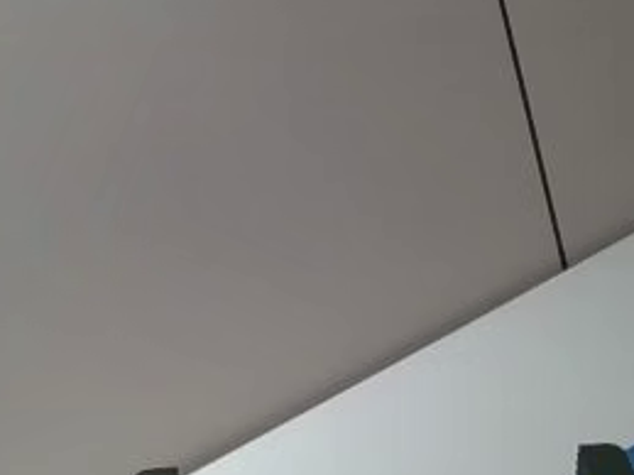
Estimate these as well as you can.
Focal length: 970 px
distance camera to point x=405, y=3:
0.56 m.
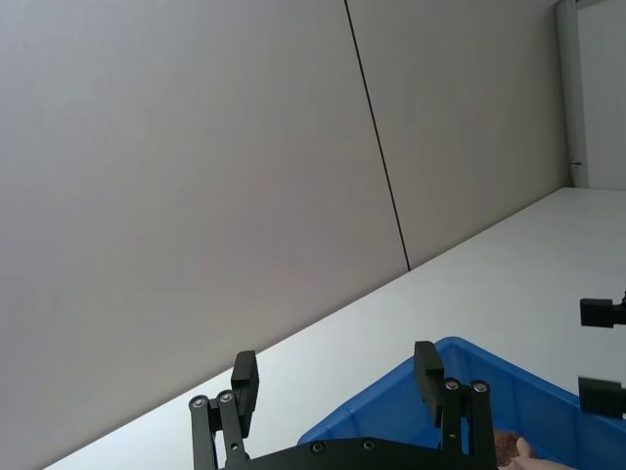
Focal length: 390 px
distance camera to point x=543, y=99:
0.72 m.
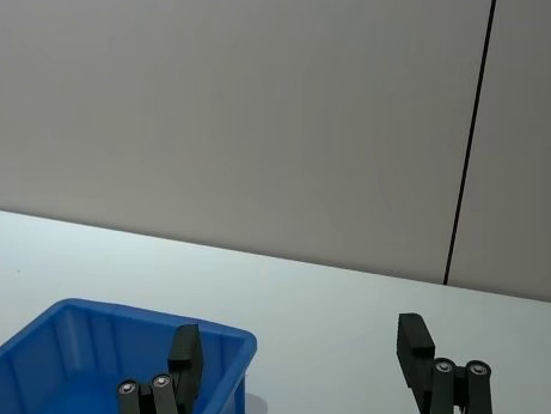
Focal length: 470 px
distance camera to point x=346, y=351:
0.45 m.
